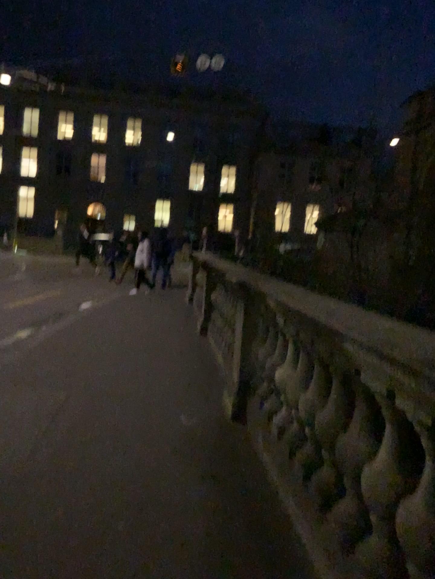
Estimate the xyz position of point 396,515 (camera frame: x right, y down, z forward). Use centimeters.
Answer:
(51, 66, 138)

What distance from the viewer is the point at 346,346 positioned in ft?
5.02

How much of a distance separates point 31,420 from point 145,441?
939 mm

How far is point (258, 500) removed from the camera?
102 inches

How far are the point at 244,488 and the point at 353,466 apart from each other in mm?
1043

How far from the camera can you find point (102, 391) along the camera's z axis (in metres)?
4.34

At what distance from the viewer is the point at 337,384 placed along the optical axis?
82.4 inches

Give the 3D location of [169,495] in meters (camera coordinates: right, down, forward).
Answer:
(-0.25, 1.14, 2.60)

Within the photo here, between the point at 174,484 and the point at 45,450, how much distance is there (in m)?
0.95

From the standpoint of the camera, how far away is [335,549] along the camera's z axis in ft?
6.03

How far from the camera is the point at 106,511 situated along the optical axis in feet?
7.95

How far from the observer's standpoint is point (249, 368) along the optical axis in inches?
142

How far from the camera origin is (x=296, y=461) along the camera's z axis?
2.48 metres

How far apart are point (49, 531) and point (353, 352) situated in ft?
5.50

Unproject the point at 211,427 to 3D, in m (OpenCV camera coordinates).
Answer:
(-0.04, 1.08, 3.63)

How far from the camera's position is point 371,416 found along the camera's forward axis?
68.9 inches
